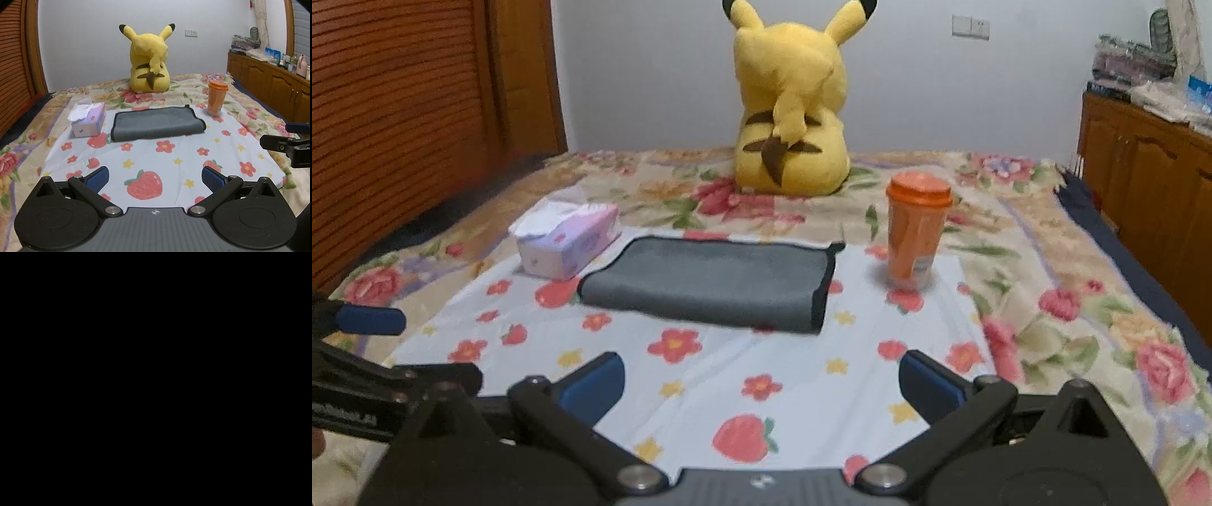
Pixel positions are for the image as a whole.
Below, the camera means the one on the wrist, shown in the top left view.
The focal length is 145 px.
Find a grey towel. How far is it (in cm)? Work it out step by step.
Location: (157, 124)
Edge pixels: (111, 128), (200, 118)
Apparent size = √((200 − 111)² + (128 − 118)²) = 90 px
Actual size ≈ 30.1 cm
Distance from the camera = focal length × actual size ÷ apparent size = 145 × 30.1 ÷ 90 = 48.5 cm
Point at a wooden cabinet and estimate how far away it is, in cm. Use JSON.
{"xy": [271, 83], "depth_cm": 106.1}
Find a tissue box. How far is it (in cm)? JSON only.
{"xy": [88, 124], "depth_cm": 42.5}
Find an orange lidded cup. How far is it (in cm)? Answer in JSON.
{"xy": [216, 100], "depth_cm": 52.1}
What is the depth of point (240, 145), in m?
0.407
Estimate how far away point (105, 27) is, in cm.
127.8
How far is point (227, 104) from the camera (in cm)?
69.6
